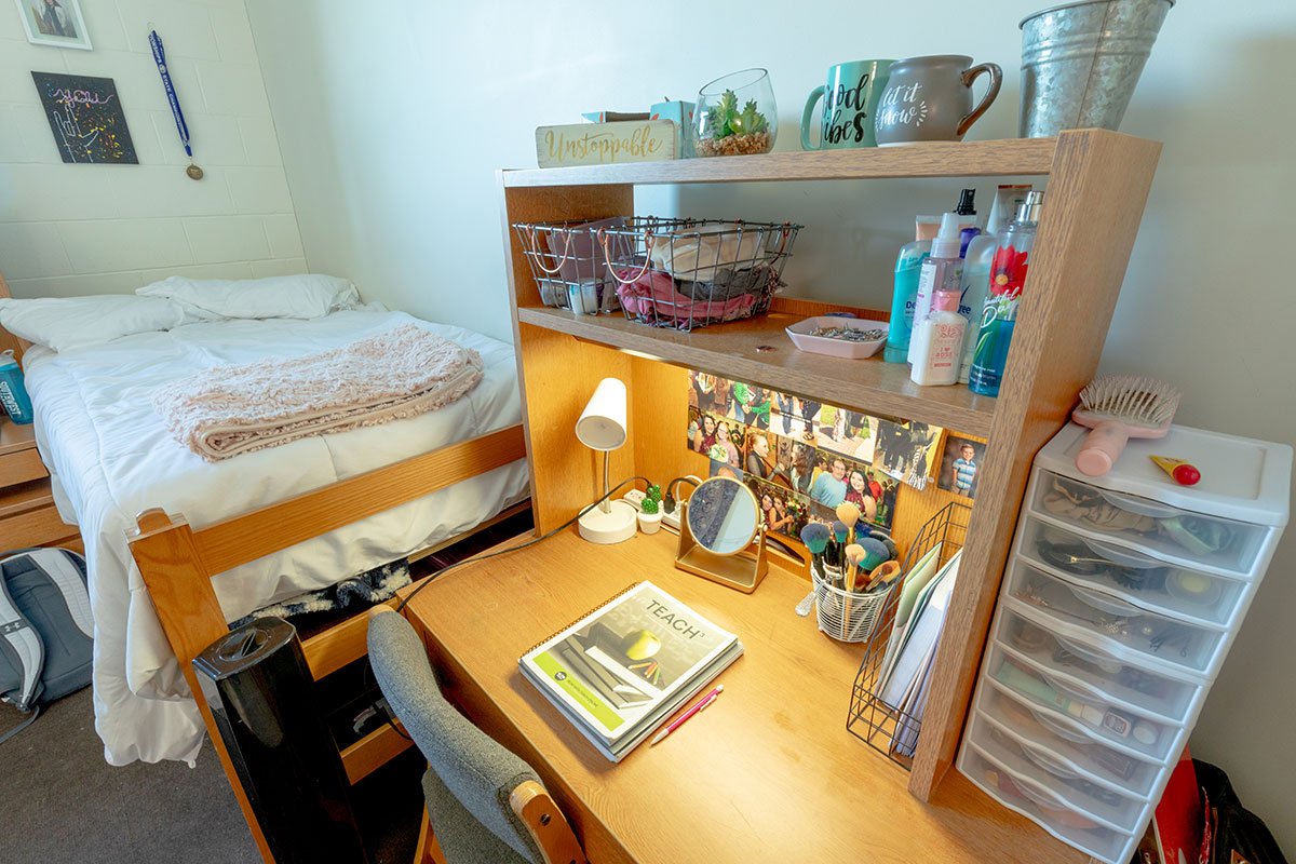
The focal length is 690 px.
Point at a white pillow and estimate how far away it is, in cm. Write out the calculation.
Position in the image: (257, 297)
Opposite edges: (135, 292), (358, 297)
Size in the image = √((358 - 135)² + (297 - 292)²) = 223 px
True size ≈ 66.2 cm
Distance = focal length × true size / size in the image = 690 × 66.2 / 223 = 204.8 cm
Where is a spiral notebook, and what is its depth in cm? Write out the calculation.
Position in the image: (629, 664)
Opposite edges: (545, 696), (727, 631)
Size in the image = √((727 - 545)² + (696 - 631)²) = 193 px
True size ≈ 22.7 cm
Distance = focal length × true size / size in the image = 690 × 22.7 / 193 = 81.2 cm
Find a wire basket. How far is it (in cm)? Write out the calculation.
Position in the image: (864, 688)
Opposite edges: (869, 745), (950, 501)
Size in the image = √((950 - 869)² + (745 - 501)²) = 257 px
True size ≈ 28.2 cm
Distance = focal length × true size / size in the image = 690 × 28.2 / 257 = 75.7 cm
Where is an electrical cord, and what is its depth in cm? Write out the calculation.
Position in the image: (520, 545)
Opposite edges: (395, 608), (647, 478)
Size in the image = √((647 - 395)² + (608 - 478)²) = 284 px
True size ≈ 41.6 cm
Distance = focal length × true size / size in the image = 690 × 41.6 / 284 = 101.1 cm
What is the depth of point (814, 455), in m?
0.904
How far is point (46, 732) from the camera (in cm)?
138.1
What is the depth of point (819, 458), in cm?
90.1
